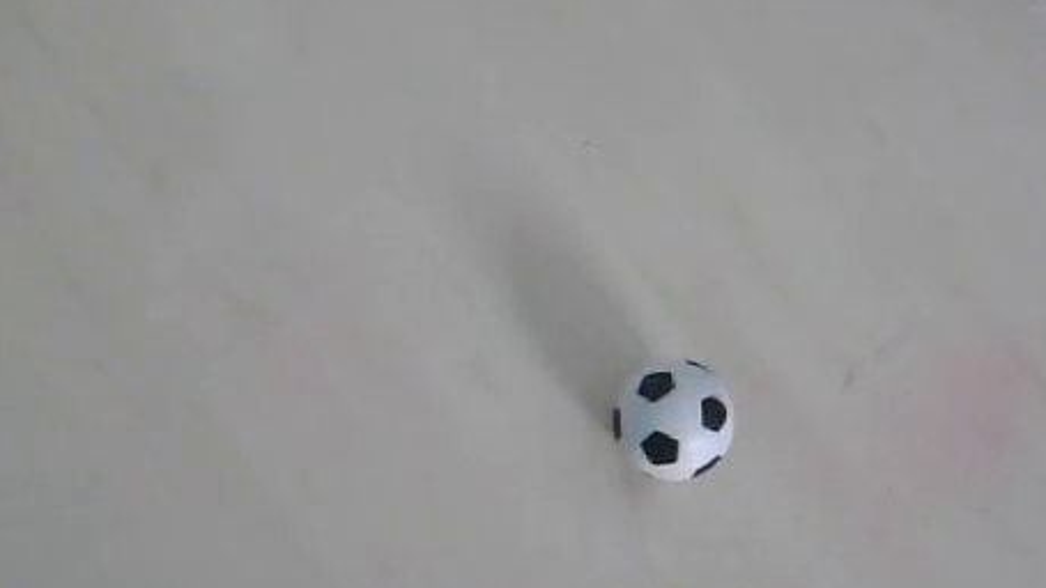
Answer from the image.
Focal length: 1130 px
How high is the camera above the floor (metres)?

0.310 m.

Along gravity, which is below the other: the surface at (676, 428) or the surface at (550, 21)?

The surface at (550, 21).

